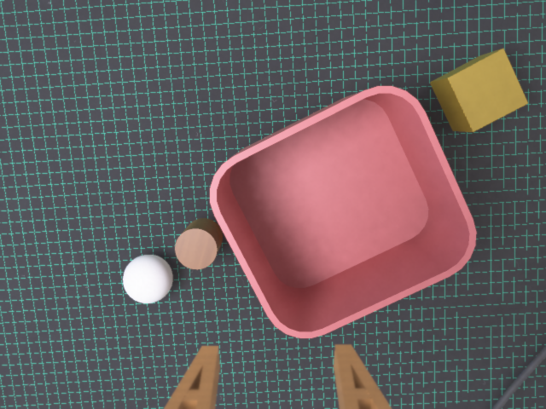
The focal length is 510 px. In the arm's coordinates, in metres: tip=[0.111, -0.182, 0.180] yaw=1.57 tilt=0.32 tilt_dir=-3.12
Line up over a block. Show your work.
Block: pixel (479, 92)
Spot straight below the gripper: (277, 210)
Gap right in the picture ≈ 0.120 m
Gap up in the picture ≈ 0.076 m
Picture right, in the arm's axes = (cos(yaw), sin(yaw)) = (cos(1.57), sin(1.57)) = (0.001, 1.000)
Picture up, in the arm's axes = (-sin(yaw), cos(yaw)) = (-1.000, 0.001)
Move = gap right × picture right + gap up × picture up = 0.120 × (0.001, 1.000) + 0.076 × (-1.000, 0.001) = (-0.076, 0.120) m
Goal = tip + move = (0.111, -0.182) + (-0.076, 0.120) = (0.035, -0.062) m
Length of the move = √((-0.076)² + 0.120²) = 0.142 m
Lined up before the move (within 0.02 m)? 0.142 ≥ 0.02, so no
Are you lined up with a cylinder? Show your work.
Cylinder: pixel (199, 244)
Spot straight below the gripper: (277, 210)
Gap right in the picture ≈ -0.049 m
Gap up in the picture ≈ -0.016 m
Picture right, in the arm's axes = (cos(yaw), sin(yaw)) = (cos(1.57), sin(1.57)) = (0.001, 1.000)
Picture up, in the arm's axes = (-sin(yaw), cos(yaw)) = (-1.000, 0.001)
Move = gap right × picture right + gap up × picture up = -0.049 × (0.001, 1.000) + (-0.016) × (-1.000, 0.001) = (0.016, -0.049) m
Goal = tip + move = (0.111, -0.182) + (0.016, -0.049) = (0.127, -0.231) m
Length of the move = √(0.016² + (-0.049)²) = 0.052 m
Lined up (within 0.02 m)? 0.052 ≥ 0.02, so no
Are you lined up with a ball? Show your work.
Ball: pixel (148, 279)
Spot straight below the gripper: (277, 210)
Gap right in the picture ≈ -0.083 m
Gap up in the picture ≈ -0.040 m
Picture right, in the arm's axes = (cos(yaw), sin(yaw)) = (cos(1.57), sin(1.57)) = (0.001, 1.000)
Picture up, in the arm's axes = (-sin(yaw), cos(yaw)) = (-1.000, 0.001)
Move = gap right × picture right + gap up × picture up = -0.083 × (0.001, 1.000) + (-0.040) × (-1.000, 0.001) = (0.040, -0.083) m
Goal = tip + move = (0.111, -0.182) + (0.040, -0.083) = (0.151, -0.265) m
Length of the move = √(0.040² + (-0.083)²) = 0.092 m
Lined up (within 0.02 m)? 0.092 ≥ 0.02, so no
